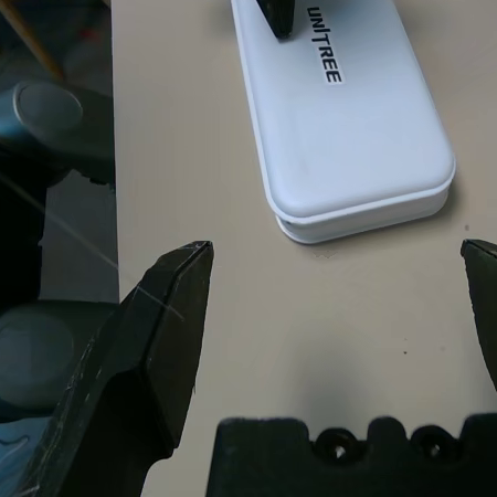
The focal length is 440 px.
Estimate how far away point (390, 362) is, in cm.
18.2
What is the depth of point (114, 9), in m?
0.282
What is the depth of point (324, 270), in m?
0.201
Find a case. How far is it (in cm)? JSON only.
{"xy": [345, 120], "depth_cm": 20.0}
